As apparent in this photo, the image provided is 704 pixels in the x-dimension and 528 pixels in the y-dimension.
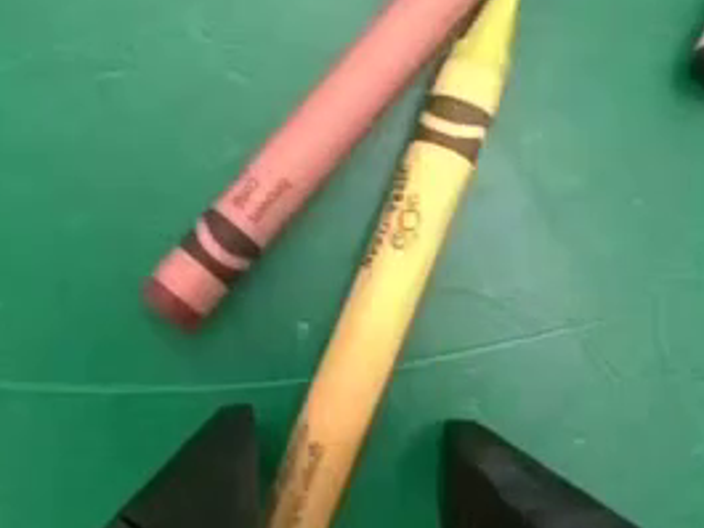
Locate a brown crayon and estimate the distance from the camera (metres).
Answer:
[362, 83], 0.105 metres

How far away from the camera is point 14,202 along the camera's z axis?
0.10 metres

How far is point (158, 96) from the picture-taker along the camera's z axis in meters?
0.11

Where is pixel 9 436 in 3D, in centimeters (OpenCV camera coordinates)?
(-4.3, 2.2, 10.4)

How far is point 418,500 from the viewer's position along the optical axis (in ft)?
0.35

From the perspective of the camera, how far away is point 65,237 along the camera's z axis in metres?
0.11

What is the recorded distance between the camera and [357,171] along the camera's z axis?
4.37 inches

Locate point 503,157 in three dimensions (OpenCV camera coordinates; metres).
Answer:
(0.019, -0.013, 0.112)

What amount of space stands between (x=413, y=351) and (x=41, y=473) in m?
0.05

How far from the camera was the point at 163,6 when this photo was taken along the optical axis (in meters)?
0.11

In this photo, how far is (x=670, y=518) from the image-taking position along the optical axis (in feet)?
0.36

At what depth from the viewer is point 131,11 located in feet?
0.36

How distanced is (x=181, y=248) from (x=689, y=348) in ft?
0.21

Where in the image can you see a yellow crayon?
[378, 309]
